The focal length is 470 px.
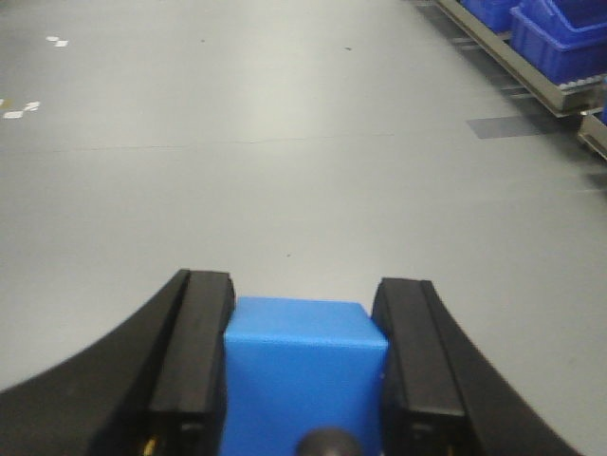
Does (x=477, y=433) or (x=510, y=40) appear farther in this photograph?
(x=510, y=40)

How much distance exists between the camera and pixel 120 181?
1.580 metres

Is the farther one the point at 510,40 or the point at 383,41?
the point at 383,41

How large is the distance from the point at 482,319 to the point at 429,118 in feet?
3.079

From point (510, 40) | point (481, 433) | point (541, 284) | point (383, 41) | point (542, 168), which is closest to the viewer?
point (481, 433)

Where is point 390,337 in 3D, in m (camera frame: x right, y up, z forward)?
(0.021, -0.028, 0.100)

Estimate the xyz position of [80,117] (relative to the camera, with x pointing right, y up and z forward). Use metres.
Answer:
(-0.829, 0.349, 1.848)

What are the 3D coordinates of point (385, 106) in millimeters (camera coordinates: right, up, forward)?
(387, 417, 1965)

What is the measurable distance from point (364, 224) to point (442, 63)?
117.2 centimetres

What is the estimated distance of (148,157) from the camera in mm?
1680

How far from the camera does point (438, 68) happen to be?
220.1cm

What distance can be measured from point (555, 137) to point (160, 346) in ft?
6.661

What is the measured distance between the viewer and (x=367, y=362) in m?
0.101

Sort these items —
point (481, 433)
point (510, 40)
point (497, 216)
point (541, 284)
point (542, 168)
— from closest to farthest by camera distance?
point (481, 433)
point (541, 284)
point (497, 216)
point (542, 168)
point (510, 40)

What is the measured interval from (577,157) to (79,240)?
5.640ft

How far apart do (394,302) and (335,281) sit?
3.987 feet

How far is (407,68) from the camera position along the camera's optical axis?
2.198 meters

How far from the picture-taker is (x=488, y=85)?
209.5 centimetres

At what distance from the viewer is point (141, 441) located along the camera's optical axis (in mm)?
76

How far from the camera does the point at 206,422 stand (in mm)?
79

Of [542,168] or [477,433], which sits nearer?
[477,433]

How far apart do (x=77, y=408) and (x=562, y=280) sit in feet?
4.902

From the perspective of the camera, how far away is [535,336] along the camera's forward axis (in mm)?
1195
